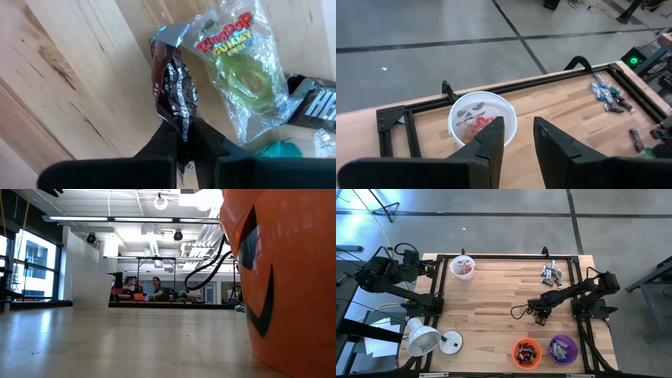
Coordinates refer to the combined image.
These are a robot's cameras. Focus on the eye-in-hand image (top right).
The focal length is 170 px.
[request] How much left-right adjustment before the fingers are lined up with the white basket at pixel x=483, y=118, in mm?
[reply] 68 mm to the left
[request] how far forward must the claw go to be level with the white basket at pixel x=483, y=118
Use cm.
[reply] 30.3 cm
